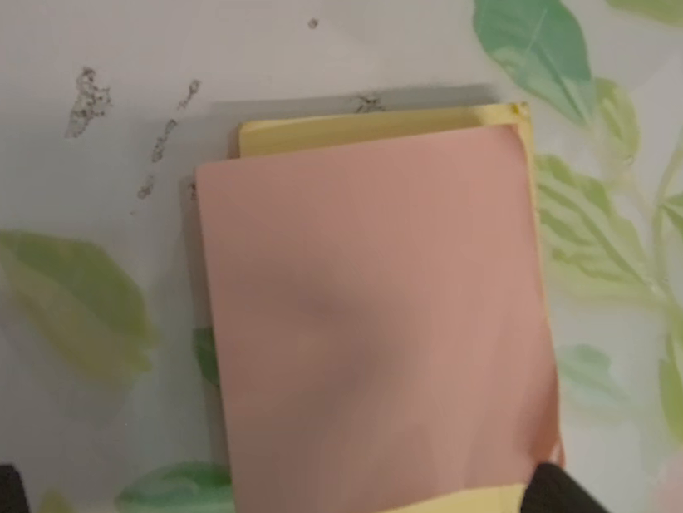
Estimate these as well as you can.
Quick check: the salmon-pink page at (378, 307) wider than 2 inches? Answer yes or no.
yes
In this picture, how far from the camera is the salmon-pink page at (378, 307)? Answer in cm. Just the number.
12.3
